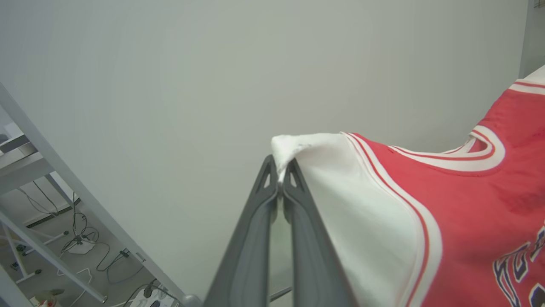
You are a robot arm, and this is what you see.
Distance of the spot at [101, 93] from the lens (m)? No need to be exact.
0.37
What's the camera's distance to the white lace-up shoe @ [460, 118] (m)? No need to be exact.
not in view
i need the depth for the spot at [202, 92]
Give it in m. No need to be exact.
0.41
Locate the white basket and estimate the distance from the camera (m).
not in the image
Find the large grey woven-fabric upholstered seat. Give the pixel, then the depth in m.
large grey woven-fabric upholstered seat not visible
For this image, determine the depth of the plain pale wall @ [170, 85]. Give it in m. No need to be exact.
0.39
